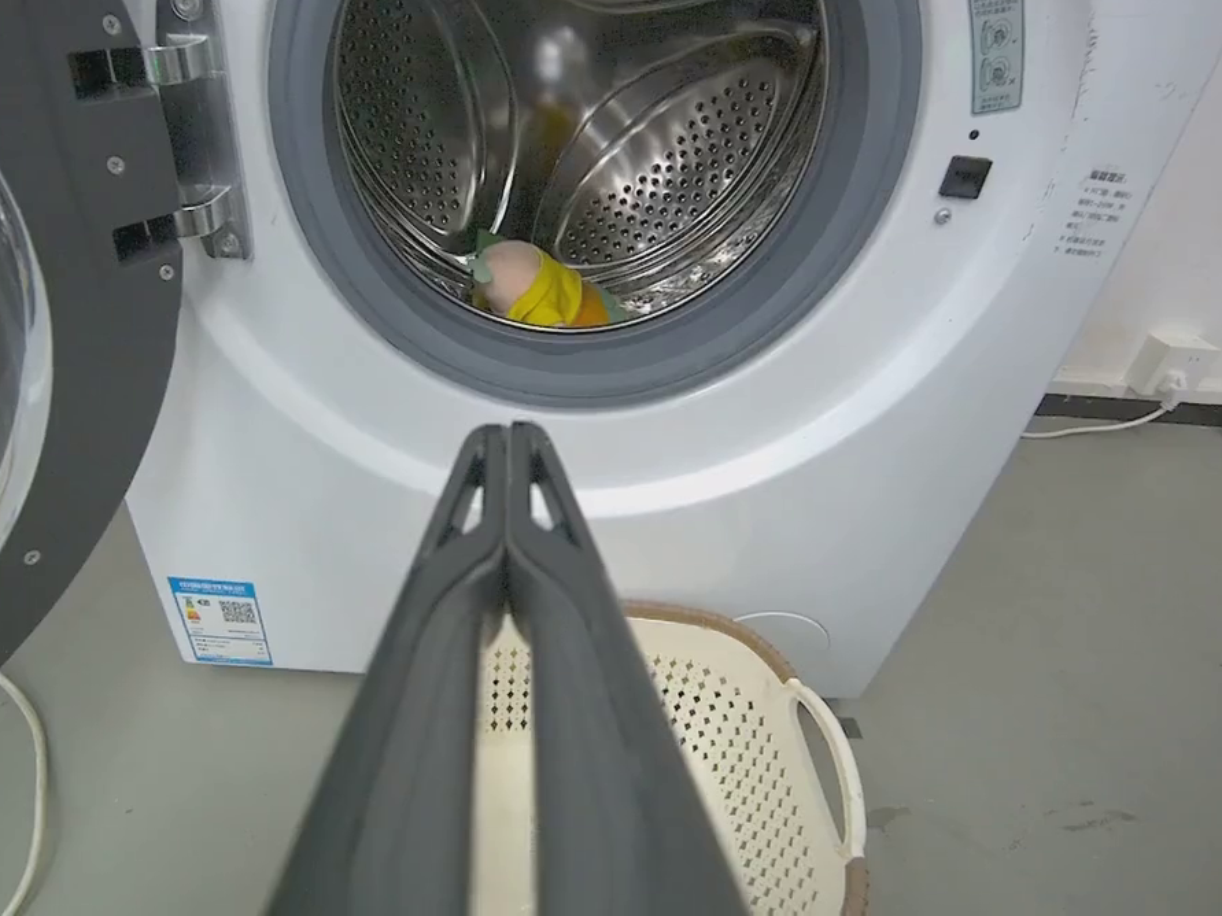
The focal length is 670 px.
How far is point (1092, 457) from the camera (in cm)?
96.9
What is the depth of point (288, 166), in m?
0.365
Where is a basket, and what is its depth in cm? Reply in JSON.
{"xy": [734, 694], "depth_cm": 51.8}
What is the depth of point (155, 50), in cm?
30.5
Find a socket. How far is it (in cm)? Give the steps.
Position in the image: (1173, 351)
Opposite edges: (1153, 396), (1188, 334)
Size in pixels = sqrt((1188 - 1153)^2 + (396 - 334)^2) = 71 px
Actual size ≈ 10.4 cm
Distance = focal length * actual size / size in pixels = 670 * 10.4 / 71 = 98.1 cm
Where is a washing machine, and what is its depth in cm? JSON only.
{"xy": [88, 173], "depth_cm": 28.8}
